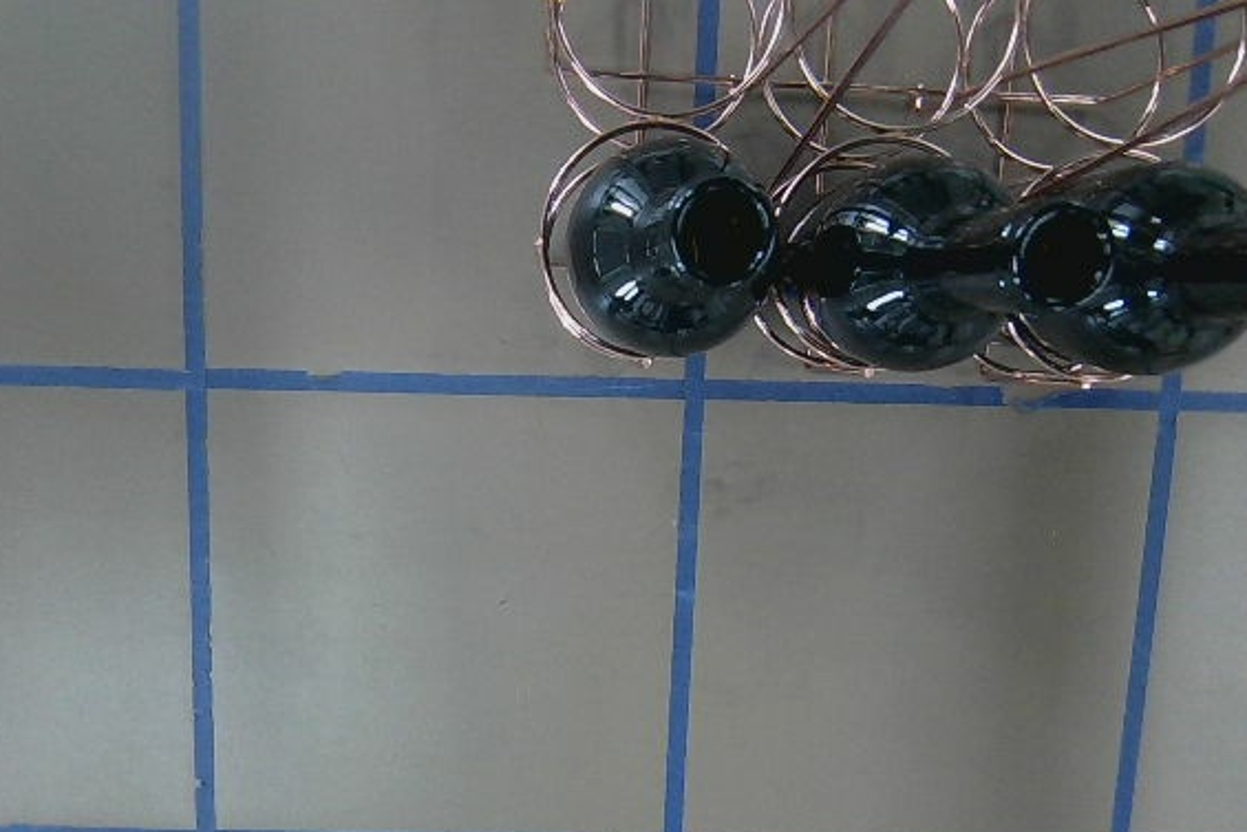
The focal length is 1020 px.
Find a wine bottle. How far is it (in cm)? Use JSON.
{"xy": [672, 235], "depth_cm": 24.5}
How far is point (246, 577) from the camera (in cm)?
51.0
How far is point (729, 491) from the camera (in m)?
0.51
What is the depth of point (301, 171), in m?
0.48
